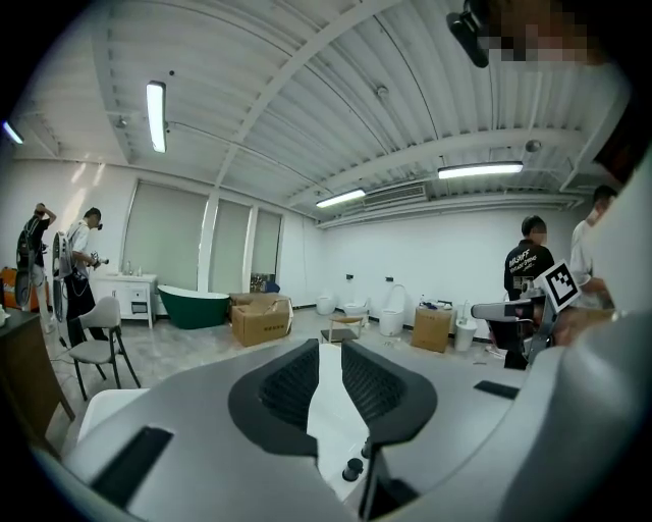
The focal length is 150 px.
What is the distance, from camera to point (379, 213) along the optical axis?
340.2cm

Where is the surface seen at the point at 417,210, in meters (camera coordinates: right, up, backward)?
(1.833, 1.081, -2.913)

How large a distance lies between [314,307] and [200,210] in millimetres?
3999

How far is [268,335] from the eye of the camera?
222.0cm

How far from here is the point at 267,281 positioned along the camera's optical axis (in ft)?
11.983

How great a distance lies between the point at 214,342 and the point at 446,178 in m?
4.840

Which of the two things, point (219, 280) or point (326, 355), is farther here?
point (219, 280)

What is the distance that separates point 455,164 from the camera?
1.864 meters

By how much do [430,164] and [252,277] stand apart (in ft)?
14.510

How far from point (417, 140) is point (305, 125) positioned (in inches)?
59.71

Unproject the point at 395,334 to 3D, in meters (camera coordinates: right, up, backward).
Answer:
(1.353, -1.486, -2.864)

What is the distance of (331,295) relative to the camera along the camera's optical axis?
427.8 cm

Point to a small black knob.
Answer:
[352,469]

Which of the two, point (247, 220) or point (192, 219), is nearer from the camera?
point (192, 219)

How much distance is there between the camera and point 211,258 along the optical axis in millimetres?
2943

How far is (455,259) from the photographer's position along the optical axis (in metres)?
2.677

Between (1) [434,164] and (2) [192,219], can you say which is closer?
(1) [434,164]

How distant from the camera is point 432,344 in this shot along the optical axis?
2.118 metres
